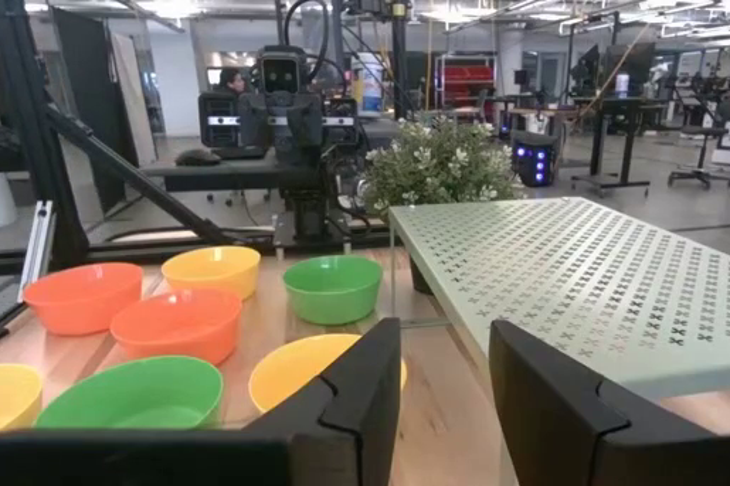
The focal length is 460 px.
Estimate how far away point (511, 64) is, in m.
4.136
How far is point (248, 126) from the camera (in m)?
0.555
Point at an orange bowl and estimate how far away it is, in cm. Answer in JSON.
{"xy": [85, 284], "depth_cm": 56.8}
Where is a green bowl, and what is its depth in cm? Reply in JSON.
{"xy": [159, 391], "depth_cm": 37.5}
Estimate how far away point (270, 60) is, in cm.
56.3
